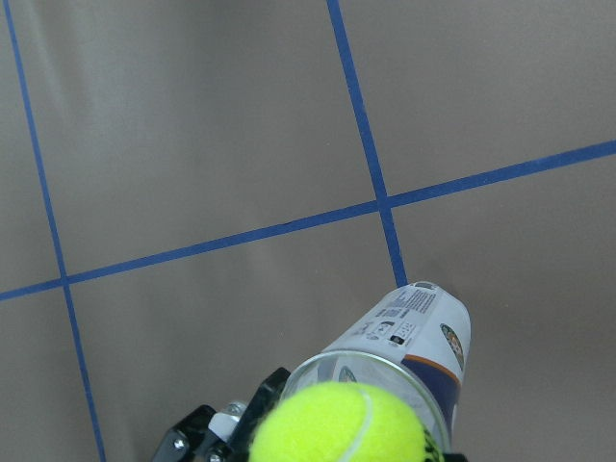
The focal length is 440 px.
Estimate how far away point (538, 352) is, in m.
0.351
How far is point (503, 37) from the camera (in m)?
0.346
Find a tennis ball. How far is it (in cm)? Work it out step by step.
Location: (332, 423)
Endpoints: (263, 422), (420, 422)
Apparent size = 420 - 263 = 157 px
Real size: about 4.9 cm
Depth = focal length * real size / apparent size = 440 * 4.9 / 157 = 13.7 cm
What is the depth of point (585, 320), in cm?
33.8
